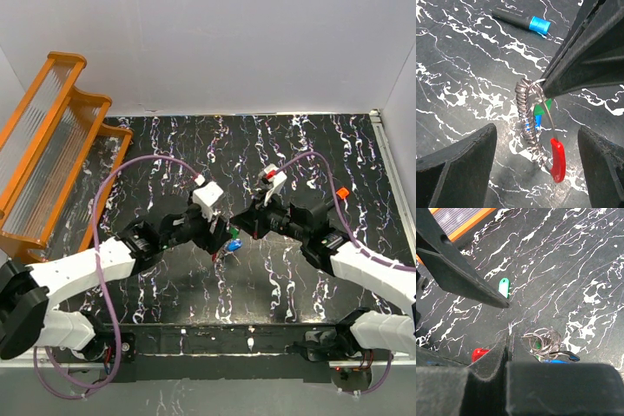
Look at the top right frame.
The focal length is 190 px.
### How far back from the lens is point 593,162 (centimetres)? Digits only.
10.0

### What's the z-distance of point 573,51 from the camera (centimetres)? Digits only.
11.4

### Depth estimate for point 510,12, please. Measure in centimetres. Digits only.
33.4

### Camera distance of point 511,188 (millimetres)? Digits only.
260

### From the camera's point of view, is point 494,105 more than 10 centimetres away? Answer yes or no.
Yes.

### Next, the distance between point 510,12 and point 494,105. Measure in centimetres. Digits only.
17.0

